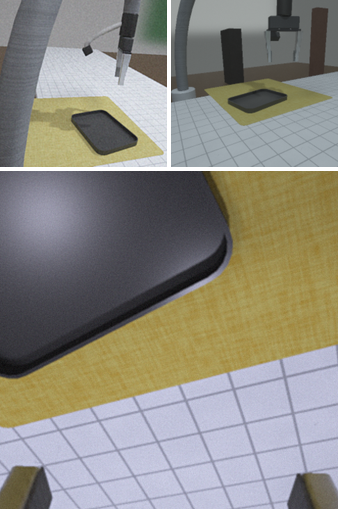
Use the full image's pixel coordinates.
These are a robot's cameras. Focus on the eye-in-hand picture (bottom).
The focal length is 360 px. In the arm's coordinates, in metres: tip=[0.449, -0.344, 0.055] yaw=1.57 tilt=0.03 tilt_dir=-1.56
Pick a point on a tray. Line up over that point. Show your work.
Tray: pixel (38, 252)
Going straight down, the gripper lands at: (177, 293)
Gap right in the image ≈ -0.079 m
Gap up in the image ≈ 0.025 m
Image right, in the arm's axes = (cos(yaw), sin(yaw)) = (cos(1.57), sin(1.57)) = (0.001, 1.000)
Image up, in the arm's axes = (-sin(yaw), cos(yaw)) = (-1.000, 0.001)
Move = gap right * image right + gap up * image up = -0.079 * (0.001, 1.000) + 0.025 * (-1.000, 0.001) = (-0.025, -0.079) m
Goal = tip + move = (0.449, -0.344) + (-0.025, -0.079) = (0.424, -0.423) m
Distance to move = sqrt((-0.025)^2 + (-0.079)^2) = 0.083 m
Lined up already (within 0.02 m)? 0.083 >= 0.02, so no
